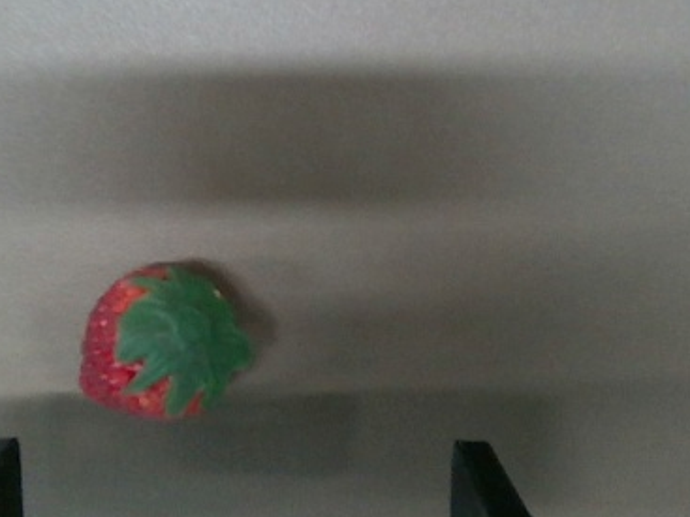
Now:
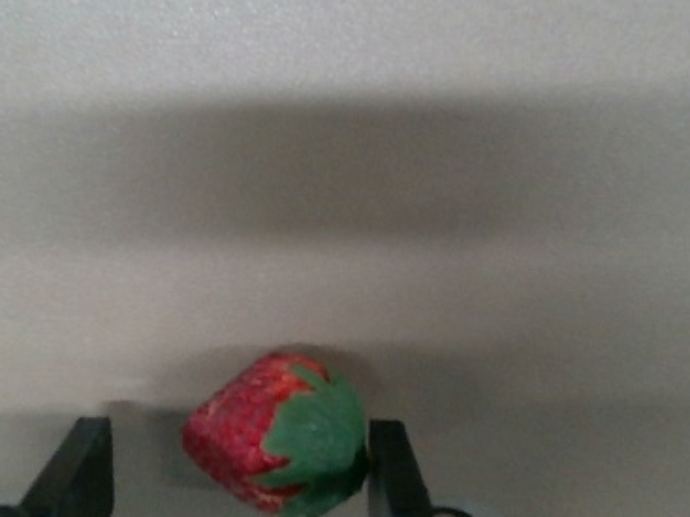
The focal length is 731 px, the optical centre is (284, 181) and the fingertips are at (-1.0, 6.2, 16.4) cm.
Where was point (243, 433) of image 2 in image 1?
[101, 351]
